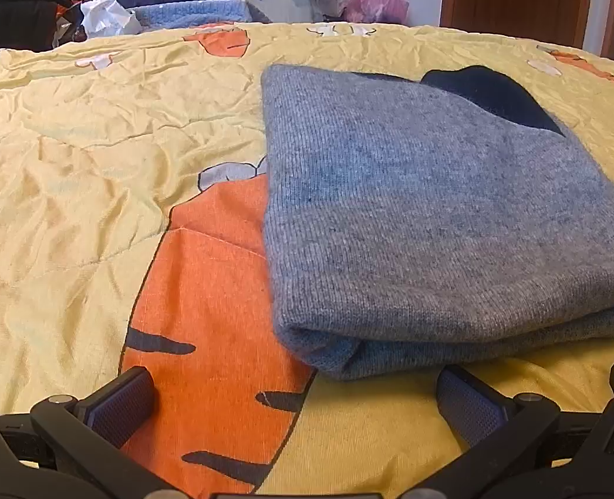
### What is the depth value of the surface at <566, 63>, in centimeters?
Somewhere near 57.0 cm.

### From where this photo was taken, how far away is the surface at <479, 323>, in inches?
Estimated at 5.3 in.

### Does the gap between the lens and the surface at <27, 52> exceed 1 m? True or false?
false

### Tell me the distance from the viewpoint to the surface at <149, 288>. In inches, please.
About 6.9 in from the camera.

